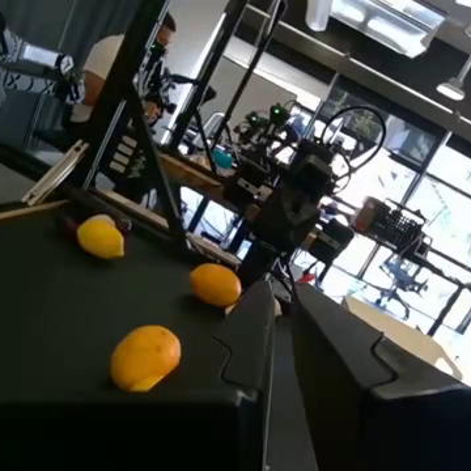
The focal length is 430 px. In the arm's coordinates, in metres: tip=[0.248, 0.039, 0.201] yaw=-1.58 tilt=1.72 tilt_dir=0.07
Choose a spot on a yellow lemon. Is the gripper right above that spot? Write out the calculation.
Yellow lemon: pixel (145, 353)
Spot straight below the gripper: below the image
Offset right in the image ≈ -0.029 m
Offset up in the image ≈ 0.233 m
Image right, in the arm's axes = (cos(yaw), sin(yaw)) = (cos(-1.58), sin(-1.58)) = (-0.009, -1.000)
Image up, in the arm's axes = (-sin(yaw), cos(yaw)) = (1.000, -0.009)
Move = offset right · image right + offset up · image up = -0.029 · (-0.009, -1.000) + 0.233 · (1.000, -0.009) = (0.233, 0.027) m
Goal = tip + move = (0.248, 0.039) + (0.233, 0.027) = (0.481, 0.066) m
Length of the move = √(0.233² + 0.027²) = 0.235 m
Lined up (within 0.02 m)? 0.235 ≥ 0.02, so no
